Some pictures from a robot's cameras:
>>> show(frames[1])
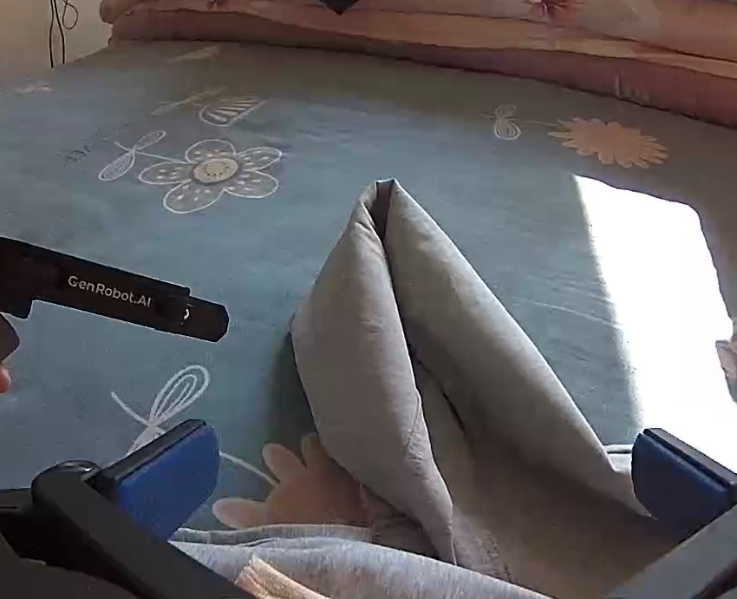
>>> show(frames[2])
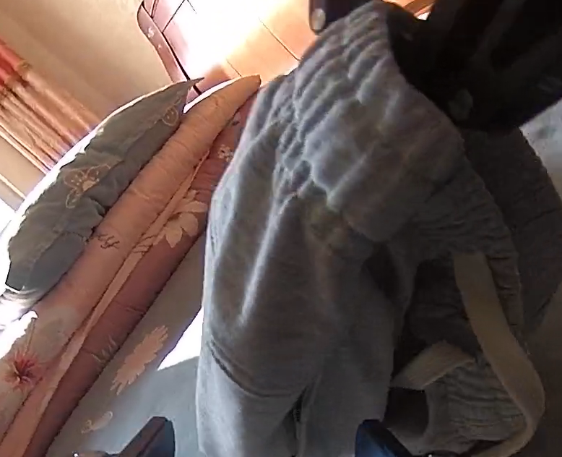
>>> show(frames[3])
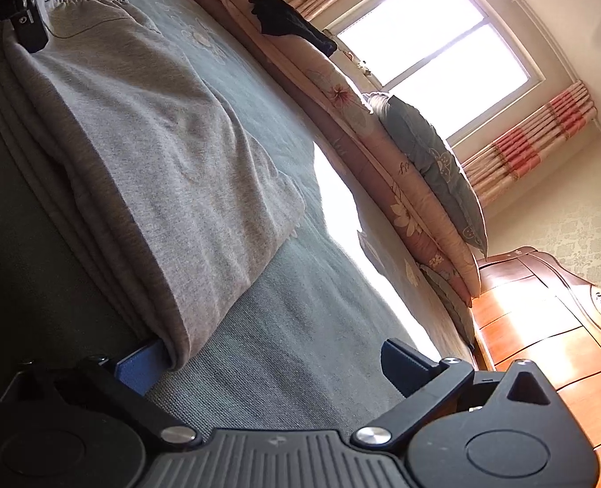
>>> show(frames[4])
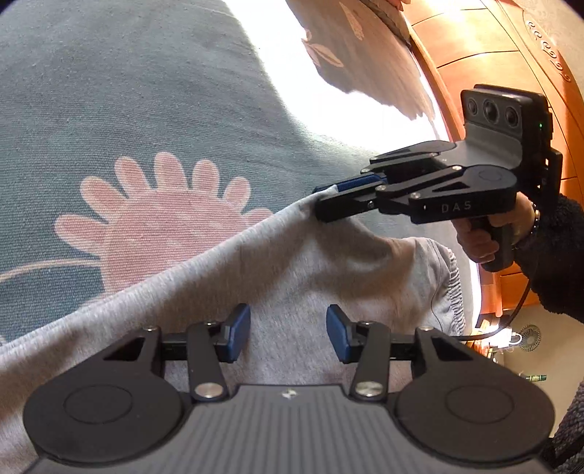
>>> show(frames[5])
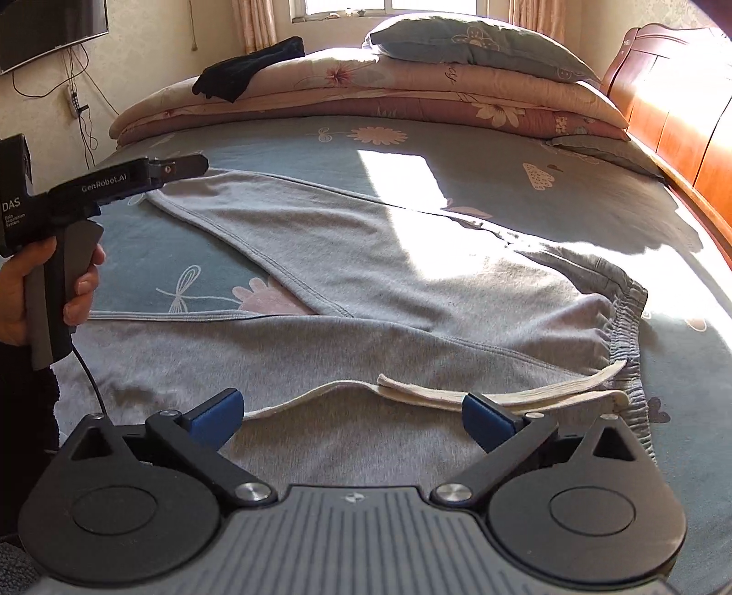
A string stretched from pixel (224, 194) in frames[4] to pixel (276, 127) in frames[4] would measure 9.4 centimeters.
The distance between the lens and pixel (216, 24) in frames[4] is 20.4 centimeters.
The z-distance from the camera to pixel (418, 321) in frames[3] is 62.3 centimeters.
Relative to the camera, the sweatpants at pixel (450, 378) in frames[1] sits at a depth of 38.1 centimeters.
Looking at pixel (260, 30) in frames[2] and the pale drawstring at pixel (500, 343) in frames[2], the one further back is pixel (260, 30) in frames[2].
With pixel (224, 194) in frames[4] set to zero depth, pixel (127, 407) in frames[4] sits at -13.9 centimeters.
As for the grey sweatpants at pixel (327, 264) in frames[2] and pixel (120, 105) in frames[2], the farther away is pixel (120, 105) in frames[2].
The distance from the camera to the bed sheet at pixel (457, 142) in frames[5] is 74.8 centimeters.
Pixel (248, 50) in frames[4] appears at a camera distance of 22.7 centimeters.
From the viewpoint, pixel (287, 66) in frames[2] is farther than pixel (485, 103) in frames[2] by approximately 142.2 centimeters.
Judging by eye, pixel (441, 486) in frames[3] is 4.1 centimeters from the camera.
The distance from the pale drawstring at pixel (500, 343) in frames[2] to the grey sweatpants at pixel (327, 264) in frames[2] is 4.6 centimeters.
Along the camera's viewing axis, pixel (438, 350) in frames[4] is 8.1 centimeters out.
